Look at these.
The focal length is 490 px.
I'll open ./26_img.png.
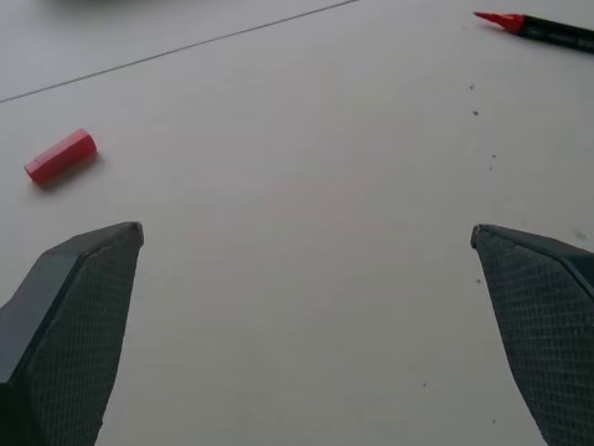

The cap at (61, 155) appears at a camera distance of twenty-two centimetres.
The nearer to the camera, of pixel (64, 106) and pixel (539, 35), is pixel (64, 106).
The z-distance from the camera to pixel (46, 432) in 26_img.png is six centimetres.
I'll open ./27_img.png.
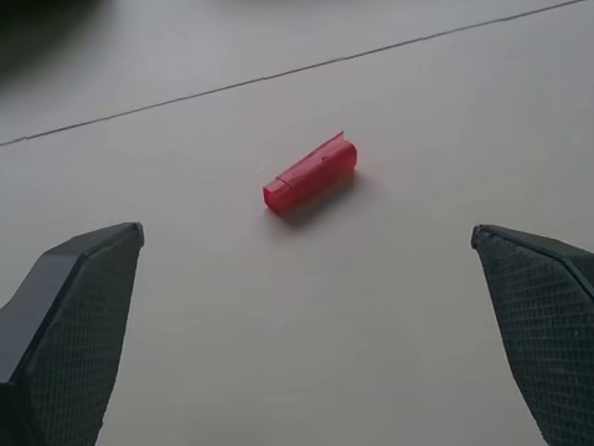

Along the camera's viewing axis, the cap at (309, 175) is seventeen centimetres out.
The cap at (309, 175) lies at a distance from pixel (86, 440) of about eleven centimetres.
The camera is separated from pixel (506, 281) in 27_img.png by nine centimetres.
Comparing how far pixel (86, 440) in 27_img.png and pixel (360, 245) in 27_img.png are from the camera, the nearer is pixel (86, 440) in 27_img.png.
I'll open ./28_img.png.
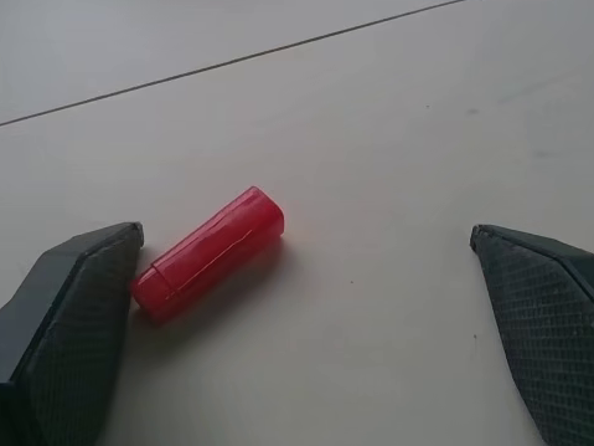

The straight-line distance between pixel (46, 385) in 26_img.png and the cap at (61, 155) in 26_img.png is eighteen centimetres.
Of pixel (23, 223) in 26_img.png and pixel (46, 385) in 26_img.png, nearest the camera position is pixel (46, 385) in 26_img.png.
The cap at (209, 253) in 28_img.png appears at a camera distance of nine centimetres.
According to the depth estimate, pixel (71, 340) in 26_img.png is seven centimetres from the camera.
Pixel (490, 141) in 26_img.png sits twenty-four centimetres from the camera.
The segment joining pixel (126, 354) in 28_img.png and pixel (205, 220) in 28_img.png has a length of three centimetres.
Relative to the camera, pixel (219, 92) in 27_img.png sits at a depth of twenty centimetres.
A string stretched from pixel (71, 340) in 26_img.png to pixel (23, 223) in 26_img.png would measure sixteen centimetres.
